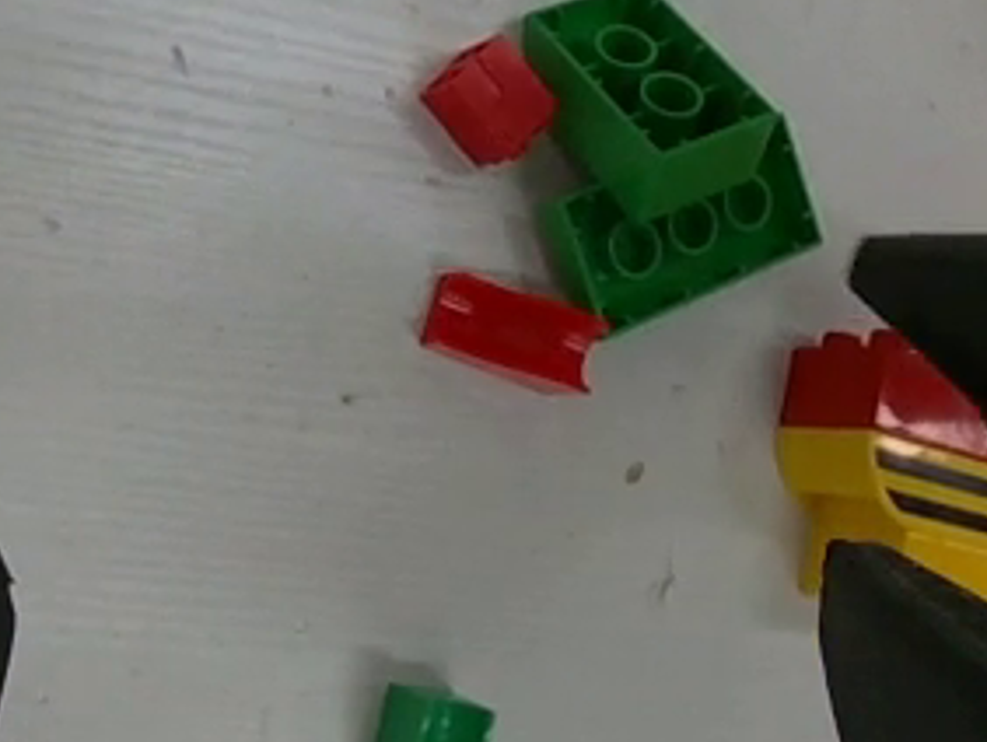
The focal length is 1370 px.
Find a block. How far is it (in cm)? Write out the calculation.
Position in the image: (670, 127)
Edge pixels: (543, 11), (729, 187)
Span in pixels = √((729 - 543)² + (187 - 11)²) = 256 px
Real span ≈ 5.4 cm
Depth = focal length × real span / span in pixels = 1370 × 5.4 / 256 = 28.9 cm
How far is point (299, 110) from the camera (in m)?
0.272
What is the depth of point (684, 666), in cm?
31.6
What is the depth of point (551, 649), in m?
0.300
